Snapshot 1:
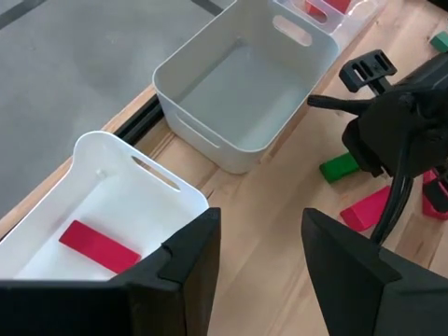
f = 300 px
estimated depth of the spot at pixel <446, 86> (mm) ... 184
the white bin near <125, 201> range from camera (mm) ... 332
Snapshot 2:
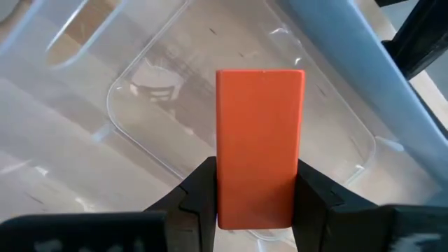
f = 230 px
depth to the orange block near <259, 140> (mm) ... 78
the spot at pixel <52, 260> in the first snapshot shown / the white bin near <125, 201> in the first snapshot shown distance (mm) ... 87
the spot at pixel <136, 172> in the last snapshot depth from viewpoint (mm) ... 162
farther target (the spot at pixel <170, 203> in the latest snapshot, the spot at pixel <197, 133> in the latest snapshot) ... spot at pixel <197, 133> in the latest snapshot
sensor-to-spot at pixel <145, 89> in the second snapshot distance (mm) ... 144
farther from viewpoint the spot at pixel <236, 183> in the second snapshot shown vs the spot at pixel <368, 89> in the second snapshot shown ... spot at pixel <368, 89> in the second snapshot shown
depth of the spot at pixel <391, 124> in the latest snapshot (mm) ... 155
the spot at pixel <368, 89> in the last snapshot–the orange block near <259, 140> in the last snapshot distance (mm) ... 104
